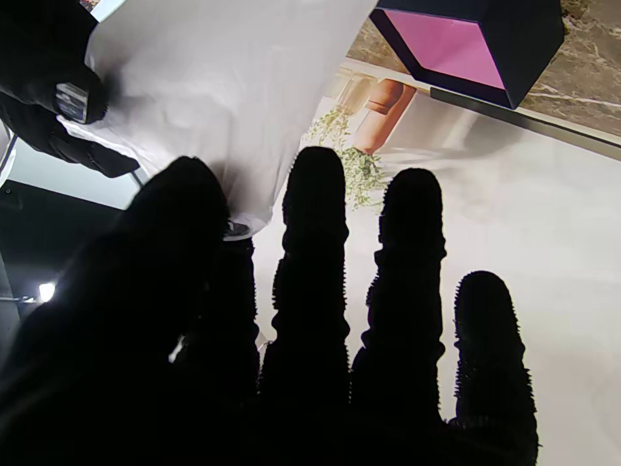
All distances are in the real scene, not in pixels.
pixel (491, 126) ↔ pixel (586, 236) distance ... 226 mm
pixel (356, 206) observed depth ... 759 mm
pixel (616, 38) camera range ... 308 mm
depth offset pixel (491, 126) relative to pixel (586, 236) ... 105 mm
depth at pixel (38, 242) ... 2855 mm
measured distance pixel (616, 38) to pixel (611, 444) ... 448 mm
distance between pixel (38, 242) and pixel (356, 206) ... 3215 mm
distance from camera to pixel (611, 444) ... 438 mm
